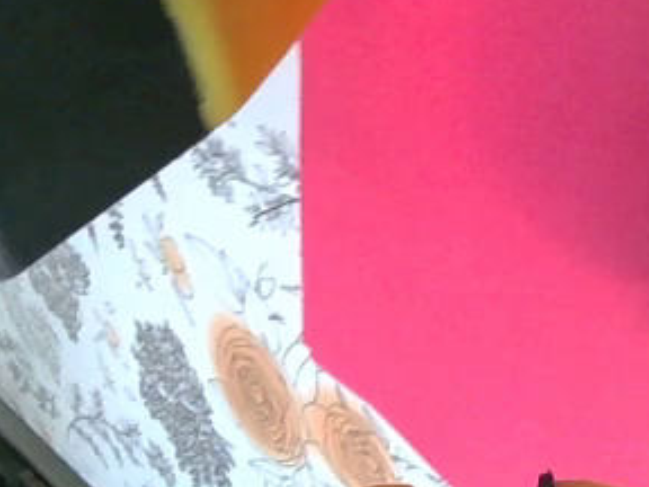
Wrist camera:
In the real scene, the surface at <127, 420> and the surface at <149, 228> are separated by 11.1 centimeters, point to point.
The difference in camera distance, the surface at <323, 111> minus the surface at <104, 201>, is 3.9 centimeters.
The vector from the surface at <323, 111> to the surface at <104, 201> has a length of 5.1 centimeters.
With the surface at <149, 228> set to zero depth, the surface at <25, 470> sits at 27.1 centimeters.
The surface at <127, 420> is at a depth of 33.6 centimeters.
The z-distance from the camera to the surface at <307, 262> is 18.4 centimeters.
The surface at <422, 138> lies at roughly 13.9 centimeters from the camera.
